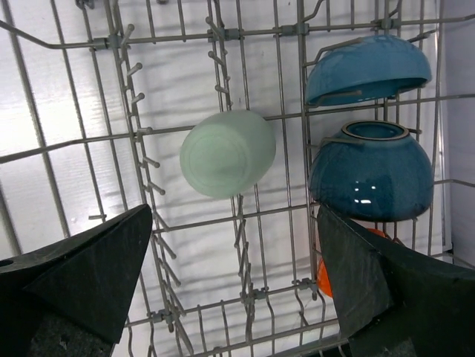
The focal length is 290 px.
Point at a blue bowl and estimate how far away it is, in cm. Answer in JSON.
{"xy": [367, 67], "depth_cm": 24.3}
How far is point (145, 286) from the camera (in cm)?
37.8
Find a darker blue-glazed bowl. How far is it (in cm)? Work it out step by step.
Pixel: (371, 175)
Edges: (312, 166), (433, 176)
Size in pixels = √((433 − 312)² + (176 − 166)²) = 121 px
Physical size ≈ 11.3 cm
Depth = focal length × physical size / size in pixels = 290 × 11.3 / 121 = 27.1 cm
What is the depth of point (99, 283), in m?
0.10
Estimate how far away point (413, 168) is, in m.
0.26
